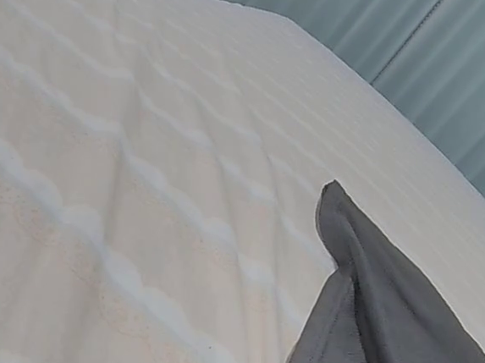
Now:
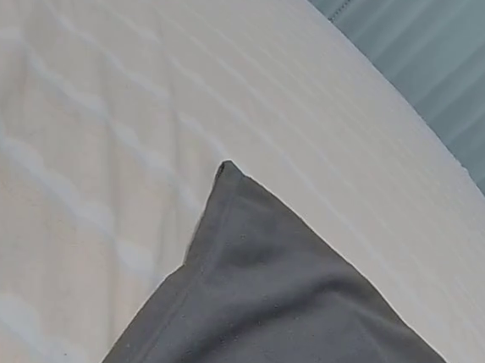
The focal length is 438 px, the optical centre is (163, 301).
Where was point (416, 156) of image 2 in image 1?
[465, 208]
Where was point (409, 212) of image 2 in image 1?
[468, 257]
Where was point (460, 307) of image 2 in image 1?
out of view
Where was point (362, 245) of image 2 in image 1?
[435, 281]
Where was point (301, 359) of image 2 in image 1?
out of view
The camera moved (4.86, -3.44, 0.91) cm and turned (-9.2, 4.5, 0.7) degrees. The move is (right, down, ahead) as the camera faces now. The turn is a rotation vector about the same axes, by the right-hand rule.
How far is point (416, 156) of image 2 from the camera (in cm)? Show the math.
In image 1: (465, 208)
Lens distortion: too large to triangulate
Depth ≈ 74.9 cm
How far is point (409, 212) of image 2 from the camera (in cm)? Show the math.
In image 1: (468, 257)
Lens distortion: too large to triangulate
Depth ≈ 54.0 cm
